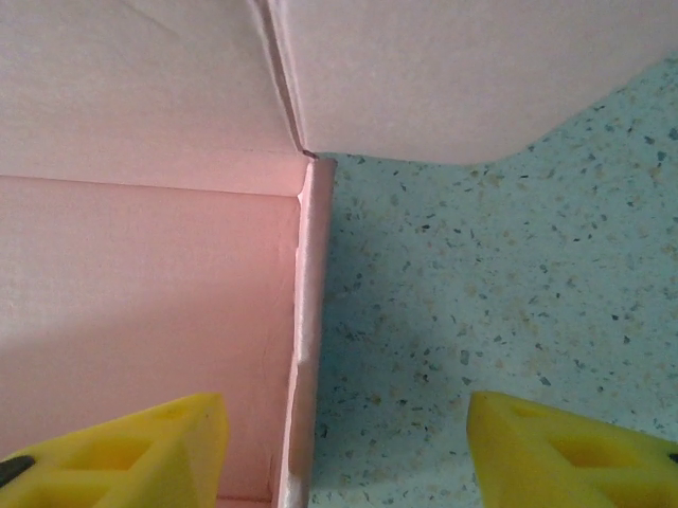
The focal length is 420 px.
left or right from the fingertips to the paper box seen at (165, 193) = left
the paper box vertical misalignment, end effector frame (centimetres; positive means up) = 3.1
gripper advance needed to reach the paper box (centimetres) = 6.3
